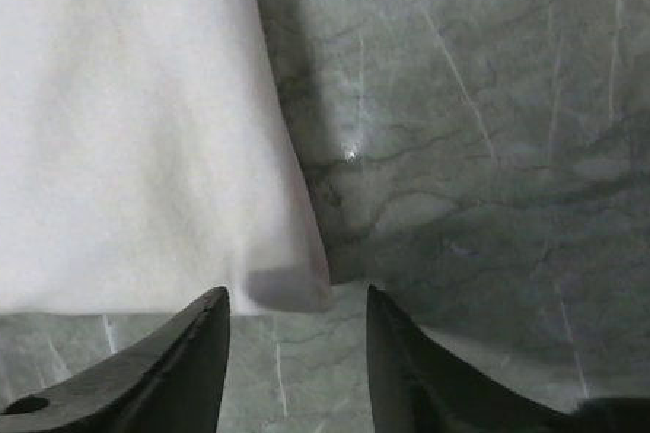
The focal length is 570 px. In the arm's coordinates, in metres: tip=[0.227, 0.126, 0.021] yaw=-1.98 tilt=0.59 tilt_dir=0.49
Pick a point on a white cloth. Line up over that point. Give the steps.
White cloth: at (63, 136)
Where the gripper would land: (295, 302)
Gap right in the image ≈ -0.068 m
Gap up in the image ≈ 0.037 m
Image right, in the arm's axes = (cos(yaw), sin(yaw)) = (cos(-1.98), sin(-1.98)) = (-0.398, -0.917)
Image up, in the arm's axes = (-sin(yaw), cos(yaw)) = (0.917, -0.398)
Move = gap right × image right + gap up × image up = -0.068 × (-0.398, -0.917) + 0.037 × (0.917, -0.398) = (0.061, 0.048) m
New position = tip + move = (0.227, 0.126) + (0.061, 0.048) = (0.288, 0.174) m
Distance to move = √(0.061² + 0.048²) = 0.078 m
Lined up already (within 0.02 m)? 0.078 ≥ 0.02, so no
